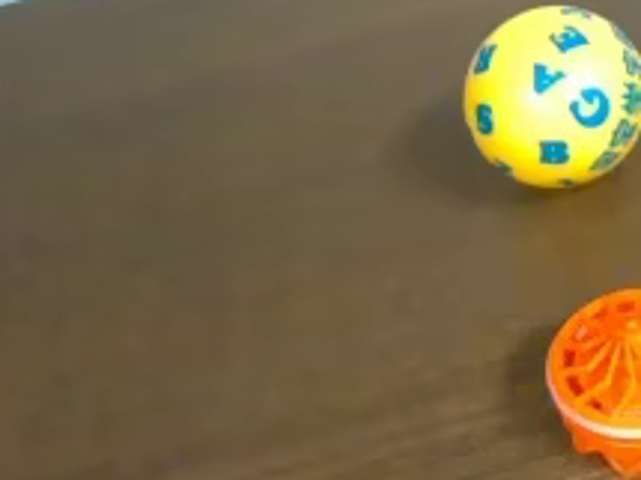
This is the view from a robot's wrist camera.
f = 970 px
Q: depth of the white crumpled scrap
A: Not in frame.
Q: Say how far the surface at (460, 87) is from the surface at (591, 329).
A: 184 millimetres.
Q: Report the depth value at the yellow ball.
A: 308 millimetres.
